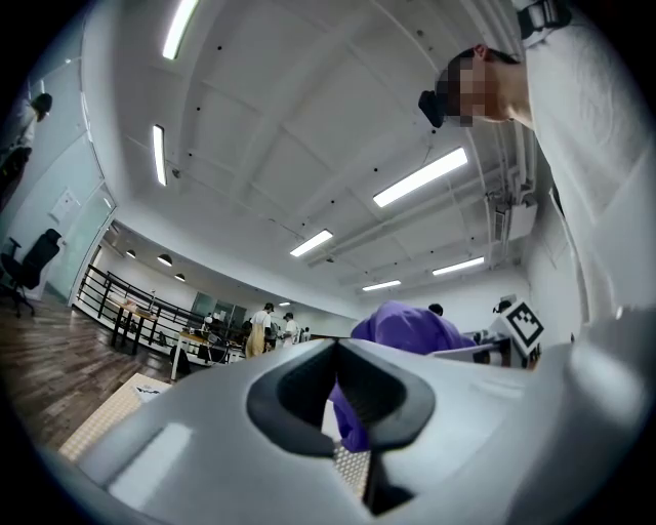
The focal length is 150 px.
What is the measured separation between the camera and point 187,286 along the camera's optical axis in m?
4.994

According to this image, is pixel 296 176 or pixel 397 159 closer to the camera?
pixel 397 159

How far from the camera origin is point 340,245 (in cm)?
361.8

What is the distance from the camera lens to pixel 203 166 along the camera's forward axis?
2253 mm

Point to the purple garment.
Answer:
(405,331)

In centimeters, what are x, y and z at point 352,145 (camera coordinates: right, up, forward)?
(30.6, 170.2, 192.5)

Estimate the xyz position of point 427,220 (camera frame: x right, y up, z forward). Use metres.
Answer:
(1.915, 0.814, 2.719)

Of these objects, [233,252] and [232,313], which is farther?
[232,313]

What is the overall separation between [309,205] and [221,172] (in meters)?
1.899

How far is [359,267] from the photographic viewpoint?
4468 millimetres

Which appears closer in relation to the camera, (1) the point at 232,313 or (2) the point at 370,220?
(2) the point at 370,220

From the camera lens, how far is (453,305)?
12.189 feet

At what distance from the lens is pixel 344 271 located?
189.67 inches

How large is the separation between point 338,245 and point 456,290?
3726mm

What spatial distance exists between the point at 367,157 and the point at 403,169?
59.5 cm

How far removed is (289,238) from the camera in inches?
152.87

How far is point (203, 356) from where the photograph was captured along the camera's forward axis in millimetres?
2777

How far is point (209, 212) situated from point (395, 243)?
14.892ft
